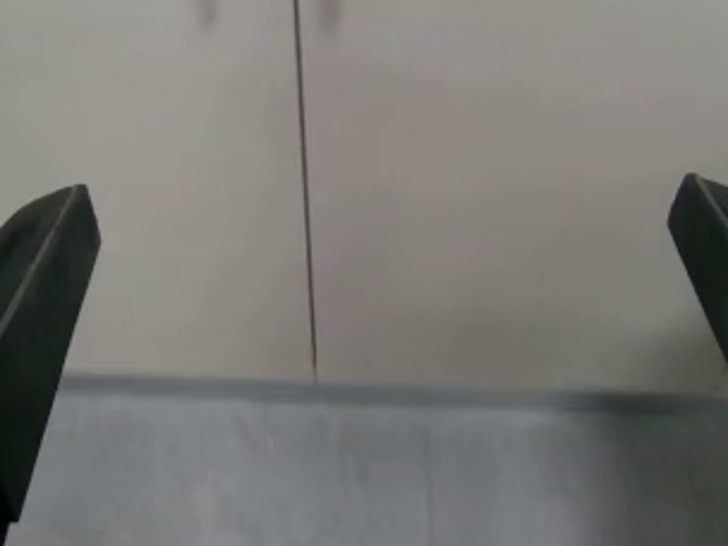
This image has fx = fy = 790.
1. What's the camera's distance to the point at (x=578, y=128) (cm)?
56.3
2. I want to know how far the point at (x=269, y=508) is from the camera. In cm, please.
79.5
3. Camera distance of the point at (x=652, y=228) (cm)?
63.3
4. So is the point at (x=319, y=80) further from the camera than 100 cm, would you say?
No
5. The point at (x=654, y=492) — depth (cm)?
81.8
